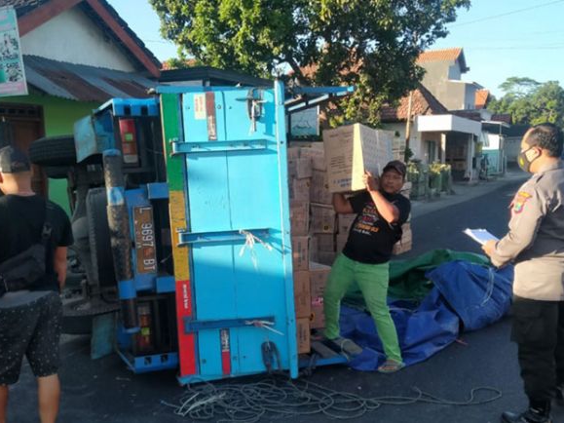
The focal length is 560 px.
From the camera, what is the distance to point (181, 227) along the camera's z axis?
13.0ft

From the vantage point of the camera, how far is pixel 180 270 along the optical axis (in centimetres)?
399

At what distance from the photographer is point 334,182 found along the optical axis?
458cm

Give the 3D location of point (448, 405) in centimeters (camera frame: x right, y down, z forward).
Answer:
(115, 135, 391)

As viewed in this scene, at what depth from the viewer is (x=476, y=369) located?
4544 mm

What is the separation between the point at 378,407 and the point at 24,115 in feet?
26.8

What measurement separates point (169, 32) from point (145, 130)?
38.7 ft

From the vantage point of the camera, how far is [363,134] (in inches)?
171

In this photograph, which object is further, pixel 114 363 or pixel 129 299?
pixel 114 363

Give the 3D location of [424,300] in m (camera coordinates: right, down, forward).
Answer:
(1.42, 0.89, 5.62)

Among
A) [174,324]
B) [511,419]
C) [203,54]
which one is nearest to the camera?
[511,419]

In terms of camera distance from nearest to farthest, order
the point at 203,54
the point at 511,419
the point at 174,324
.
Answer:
the point at 511,419 → the point at 174,324 → the point at 203,54

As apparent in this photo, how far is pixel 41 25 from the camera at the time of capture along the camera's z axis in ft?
32.5

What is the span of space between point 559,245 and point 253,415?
222cm

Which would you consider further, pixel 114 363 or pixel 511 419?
pixel 114 363

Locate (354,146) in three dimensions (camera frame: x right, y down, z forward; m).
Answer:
(0.56, -0.50, 4.37)

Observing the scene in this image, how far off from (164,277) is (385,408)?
1.81m

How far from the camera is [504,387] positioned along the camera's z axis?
422cm

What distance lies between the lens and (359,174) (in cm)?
434

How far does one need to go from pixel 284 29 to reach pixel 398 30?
9.42 feet

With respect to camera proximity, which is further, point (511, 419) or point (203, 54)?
point (203, 54)

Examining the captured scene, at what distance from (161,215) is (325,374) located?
1778mm

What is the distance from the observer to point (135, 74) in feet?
41.0
